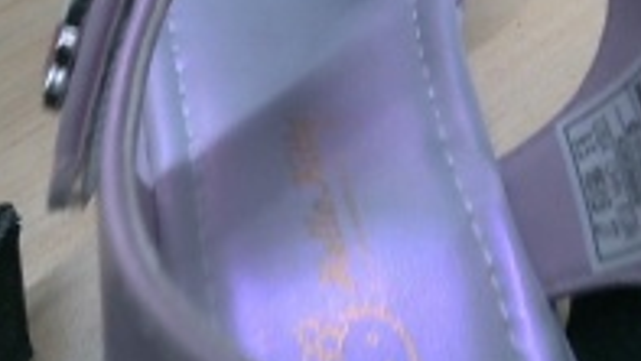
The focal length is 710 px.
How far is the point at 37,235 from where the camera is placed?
0.106m

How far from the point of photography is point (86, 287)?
103mm

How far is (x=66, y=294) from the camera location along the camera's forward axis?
10.2 centimetres

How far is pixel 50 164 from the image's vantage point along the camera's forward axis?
11.2 centimetres

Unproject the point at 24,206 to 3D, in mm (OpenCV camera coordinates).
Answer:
(-47, 4, 108)

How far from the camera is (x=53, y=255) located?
105 mm

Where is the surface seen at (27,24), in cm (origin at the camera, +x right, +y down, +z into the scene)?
(-5.5, -2.9, 12.7)

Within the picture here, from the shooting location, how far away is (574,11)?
143 millimetres

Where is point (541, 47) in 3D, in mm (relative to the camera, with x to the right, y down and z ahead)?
(40, -25, 138)

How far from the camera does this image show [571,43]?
139mm

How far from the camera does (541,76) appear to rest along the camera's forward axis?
0.134 metres

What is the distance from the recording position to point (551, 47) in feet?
0.453
